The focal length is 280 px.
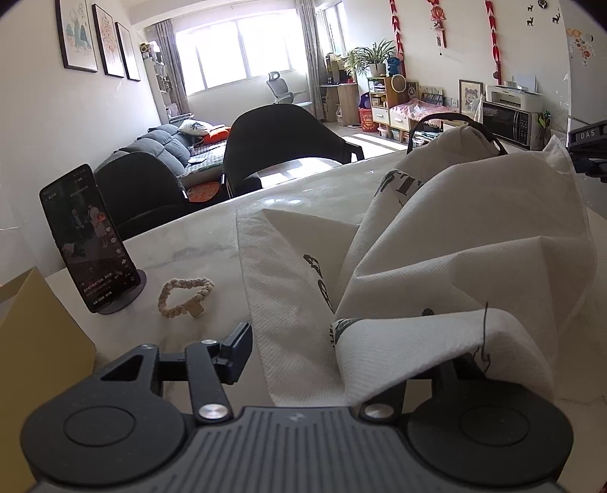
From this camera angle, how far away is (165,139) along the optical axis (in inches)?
89.72

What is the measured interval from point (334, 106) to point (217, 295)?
485.0 centimetres

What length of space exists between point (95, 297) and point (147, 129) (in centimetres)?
303.9

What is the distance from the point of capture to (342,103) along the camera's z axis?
152.47 inches

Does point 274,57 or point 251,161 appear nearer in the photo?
point 251,161

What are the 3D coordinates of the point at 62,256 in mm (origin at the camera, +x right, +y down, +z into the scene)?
(-267, -6, 239)

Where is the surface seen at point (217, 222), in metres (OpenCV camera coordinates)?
(-0.120, -0.060, 0.418)

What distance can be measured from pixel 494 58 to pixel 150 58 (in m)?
3.965

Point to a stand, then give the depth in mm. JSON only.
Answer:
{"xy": [130, 298], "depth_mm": 305}

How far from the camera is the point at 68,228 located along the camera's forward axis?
243 millimetres

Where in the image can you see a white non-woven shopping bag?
(455, 242)

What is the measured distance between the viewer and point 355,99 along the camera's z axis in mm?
3749

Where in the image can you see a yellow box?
(38,341)

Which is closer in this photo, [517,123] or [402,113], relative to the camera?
[517,123]

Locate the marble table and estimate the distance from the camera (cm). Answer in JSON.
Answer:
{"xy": [197, 242], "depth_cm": 38.2}

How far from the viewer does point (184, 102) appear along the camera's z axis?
3879mm

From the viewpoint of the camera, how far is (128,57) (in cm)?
188.4

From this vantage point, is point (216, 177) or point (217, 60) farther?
point (217, 60)

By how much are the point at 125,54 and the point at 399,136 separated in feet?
10.388

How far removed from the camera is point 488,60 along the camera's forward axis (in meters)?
1.503

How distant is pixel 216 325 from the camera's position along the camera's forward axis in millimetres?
250
